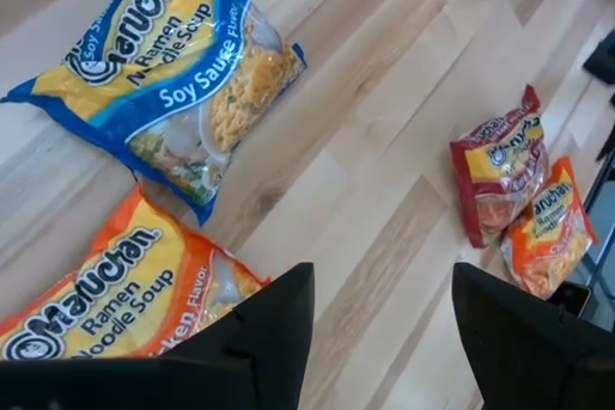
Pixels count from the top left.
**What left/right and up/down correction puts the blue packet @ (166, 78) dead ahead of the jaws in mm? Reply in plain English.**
The offset is 110 mm left and 54 mm up.

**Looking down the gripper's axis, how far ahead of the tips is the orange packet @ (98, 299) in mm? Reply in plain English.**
Approximately 71 mm.

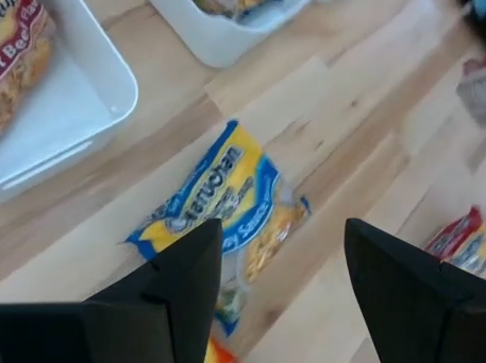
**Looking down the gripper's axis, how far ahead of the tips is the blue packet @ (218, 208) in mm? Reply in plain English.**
Approximately 151 mm.

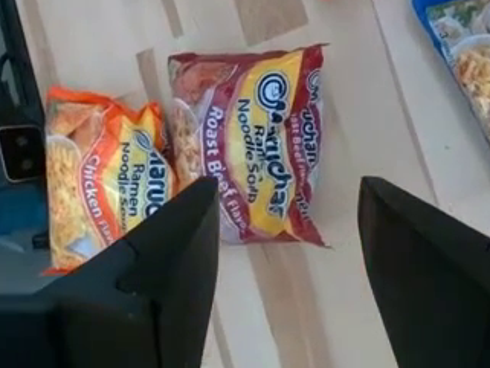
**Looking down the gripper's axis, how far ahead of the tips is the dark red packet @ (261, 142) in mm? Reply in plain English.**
Approximately 176 mm.

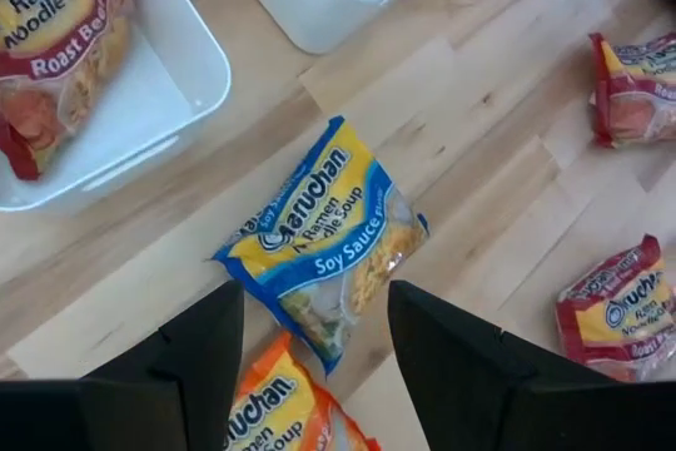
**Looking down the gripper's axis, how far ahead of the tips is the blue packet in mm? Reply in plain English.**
Approximately 149 mm.

